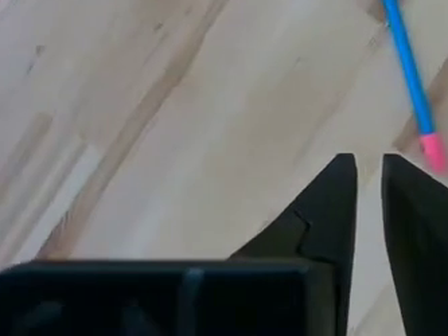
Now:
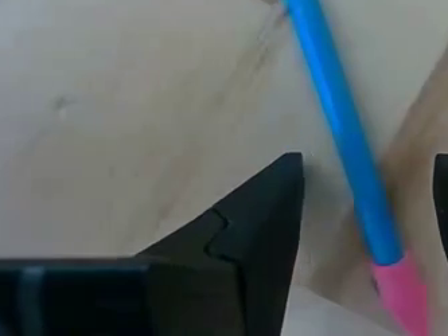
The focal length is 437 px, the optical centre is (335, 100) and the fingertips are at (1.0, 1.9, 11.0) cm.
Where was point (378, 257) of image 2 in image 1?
[424, 129]
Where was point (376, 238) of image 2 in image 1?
[423, 122]
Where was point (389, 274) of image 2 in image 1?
[429, 139]
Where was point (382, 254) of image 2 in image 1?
[426, 128]
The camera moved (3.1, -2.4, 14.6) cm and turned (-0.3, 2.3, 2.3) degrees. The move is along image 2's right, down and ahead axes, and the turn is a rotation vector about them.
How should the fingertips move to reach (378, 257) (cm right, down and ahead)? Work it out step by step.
In image 1: (424, 129)
Lens distortion: small
With the camera's turn undone = (424, 129) rotated by (0.3, -2.3, -2.3) degrees = (407, 123)
Parallax in y = 123 − 257 = -134 px
Pixels from centre = 123 − 100 = 23 px
Depth = (focal length × move down − pixels from centre × move ahead) / parallax = (437 × (-2.4) − 23 × 14.6) / (-134) = (-1048.8 − 335.8) / (-134) = -1384.6 / (-134) = 10.3 cm
Right of the camera = (x − centre x) × depth / focal length = (378 − 335) × 10.3 / 437 = 1.0 cm
Down from the camera = (y − centre y) × depth / focal length = (257 − 100) × 10.3 / 437 = 3.7 cm
Offset = (right, down, depth) − fingertips = (1.0, 3.7, 10.3) − (1.0, 1.9, 11.0) = (0.0, 1.8, -0.7) cm
If I closed now, would that point be between the fingertips? maybe
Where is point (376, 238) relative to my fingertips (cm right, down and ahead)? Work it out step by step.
In image 1: (423, 122)
Lens distortion: small
With the camera's turn undone = (423, 122) rotated by (0.3, -2.3, -2.3) degrees = (406, 116)
Parallax in y = 116 − 238 = -122 px
Pixels from centre = 116 − 100 = 16 px
Depth = (focal length × move down − pixels from centre × move ahead) / parallax = (437 × (-2.4) − 16 × 14.6) / (-122) = (-1048.8 − 233.6) / (-122) = -1282.4 / (-122) = 10.5 cm
Right of the camera = (x − centre x) × depth / focal length = (376 − 335) × 10.5 / 437 = 1.0 cm
Down from the camera = (y − centre y) × depth / focal length = (238 − 100) × 10.5 / 437 = 3.3 cm
Offset = (right, down, depth) − fingertips = (1.0, 3.3, 10.5) − (1.0, 1.9, 11.0) = (0.0, 1.4, -0.5) cm
If I closed now, would that point be between the fingertips? maybe
